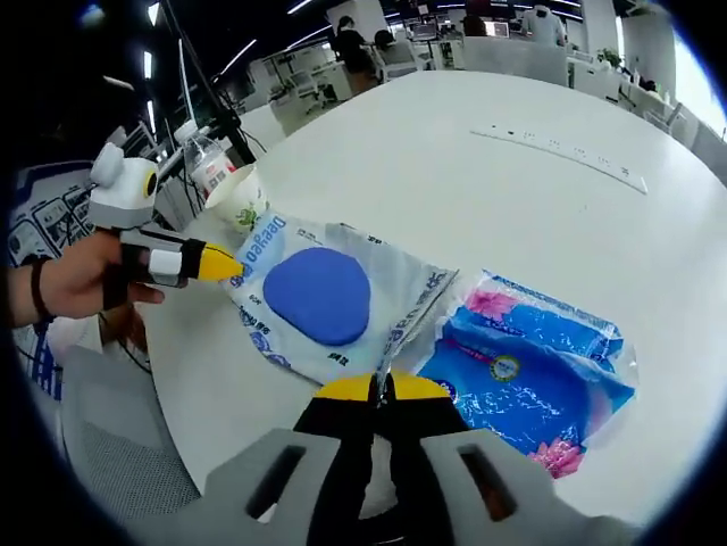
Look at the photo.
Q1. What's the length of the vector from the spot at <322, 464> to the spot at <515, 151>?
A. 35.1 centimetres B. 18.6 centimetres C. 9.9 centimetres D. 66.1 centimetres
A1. A

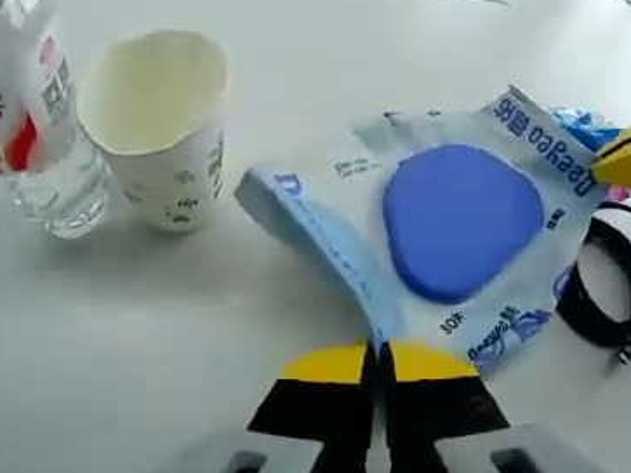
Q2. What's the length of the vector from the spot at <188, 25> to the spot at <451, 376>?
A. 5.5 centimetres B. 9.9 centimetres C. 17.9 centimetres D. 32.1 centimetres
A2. D

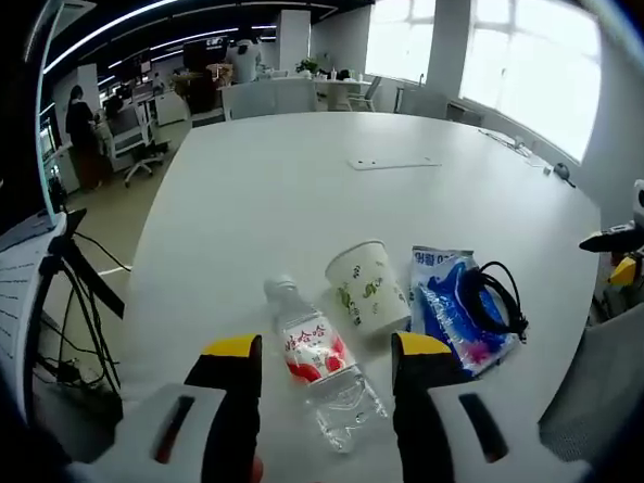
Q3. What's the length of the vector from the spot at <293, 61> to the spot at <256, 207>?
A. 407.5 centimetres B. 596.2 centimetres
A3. B

